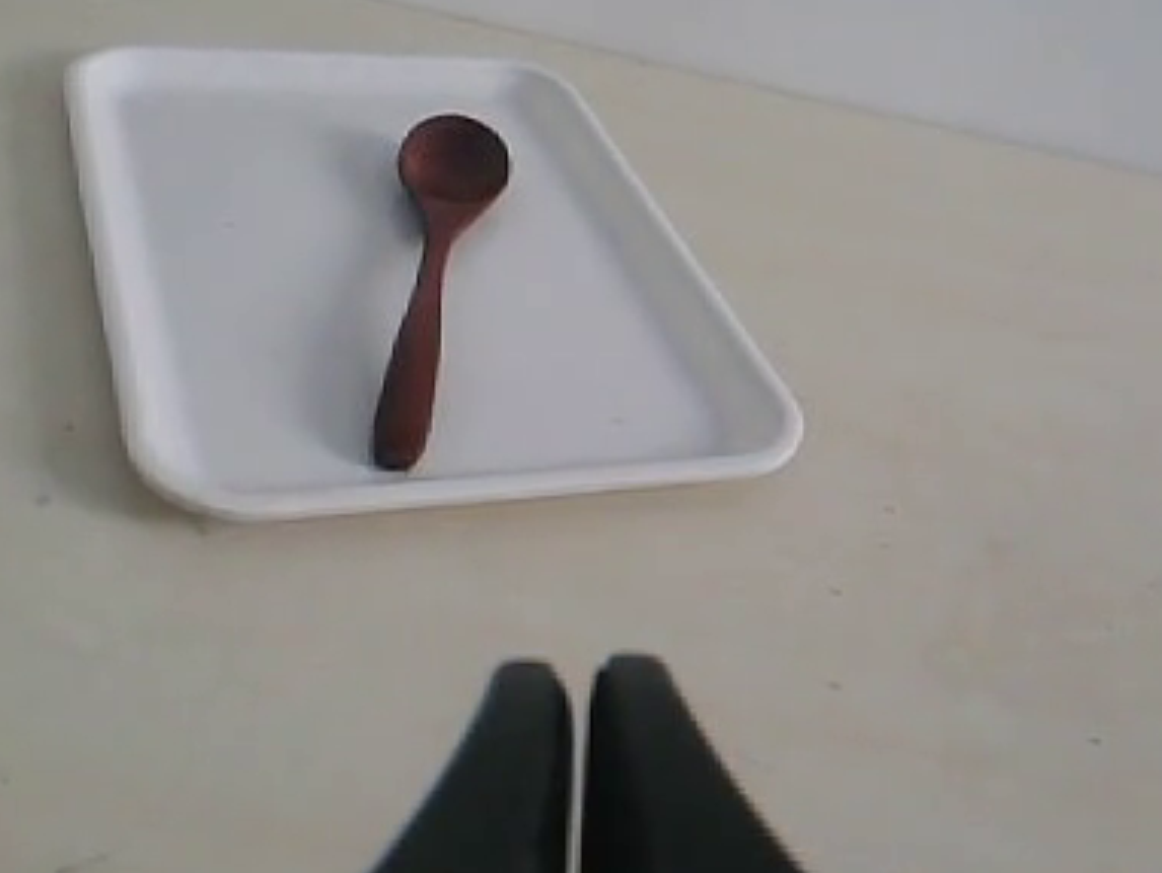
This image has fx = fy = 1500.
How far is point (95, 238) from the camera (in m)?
0.456
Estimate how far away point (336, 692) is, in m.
0.346
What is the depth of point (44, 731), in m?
0.322
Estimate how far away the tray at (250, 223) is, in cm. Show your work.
True size ≈ 19.6 cm
Edge pixels: (101, 292), (683, 244)
Size in pixels = sqrt((683 - 101)^2 + (292 - 244)^2) = 584 px
Depth = focal length * true size / size in pixels = 1500 * 19.6 / 584 = 50.3 cm
